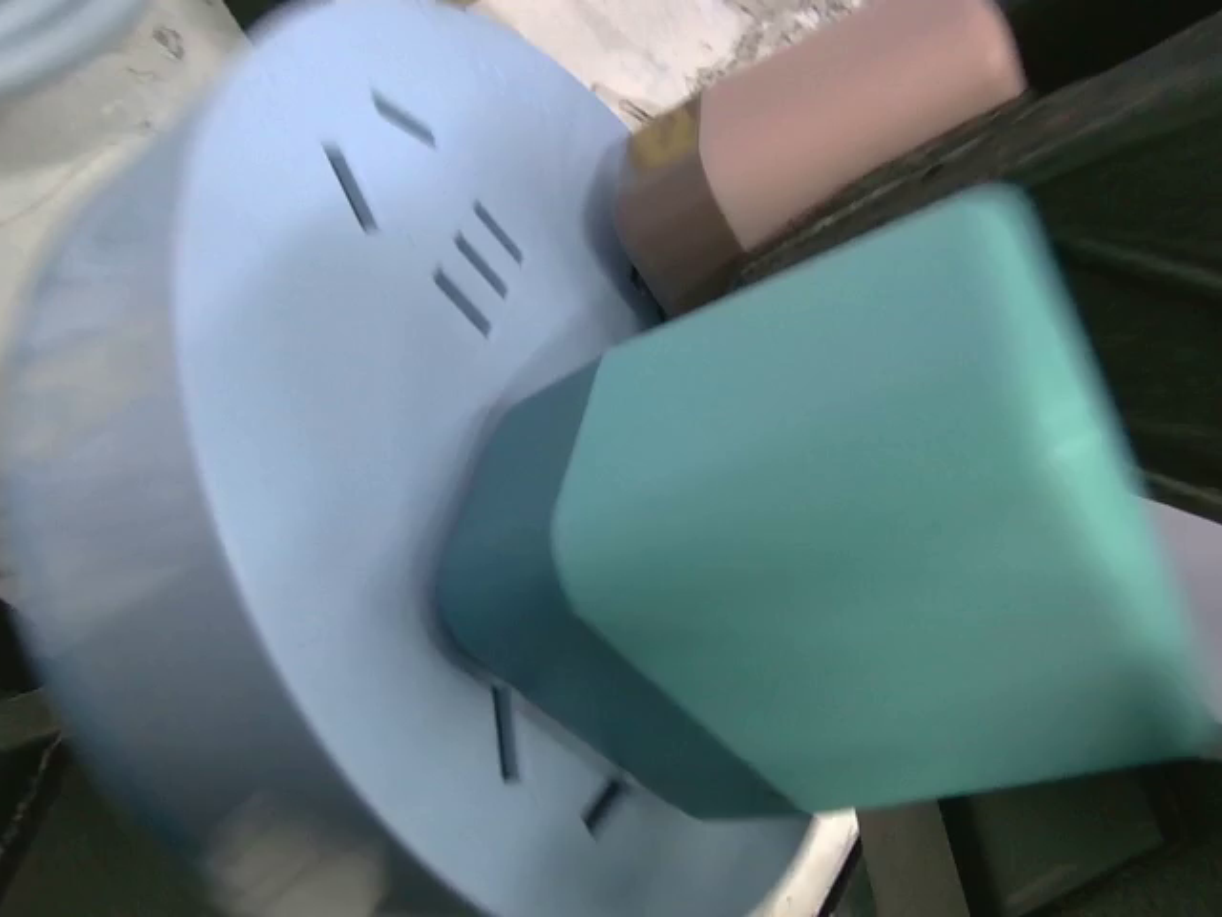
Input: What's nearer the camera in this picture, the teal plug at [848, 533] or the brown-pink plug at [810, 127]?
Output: The teal plug is closest.
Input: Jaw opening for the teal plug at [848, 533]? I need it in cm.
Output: Looks like 4.2 centimeters.
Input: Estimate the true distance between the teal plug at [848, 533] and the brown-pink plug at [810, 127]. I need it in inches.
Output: ~2.2 inches
